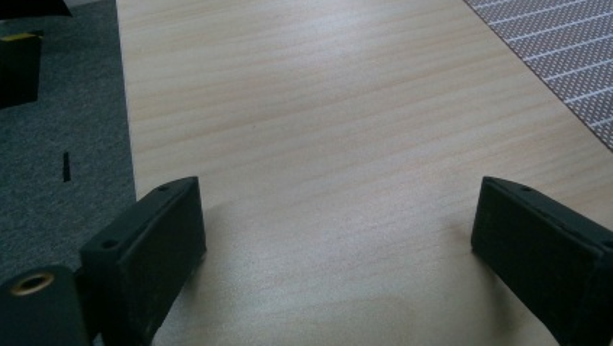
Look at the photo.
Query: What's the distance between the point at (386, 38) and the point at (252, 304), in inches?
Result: 5.0 in
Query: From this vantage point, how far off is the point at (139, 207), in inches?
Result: 2.8 in
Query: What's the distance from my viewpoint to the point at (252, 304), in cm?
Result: 9.1 cm
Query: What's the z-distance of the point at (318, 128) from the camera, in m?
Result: 0.121 m
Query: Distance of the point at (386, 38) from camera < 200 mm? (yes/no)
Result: yes
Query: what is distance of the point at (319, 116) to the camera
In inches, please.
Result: 4.9 in
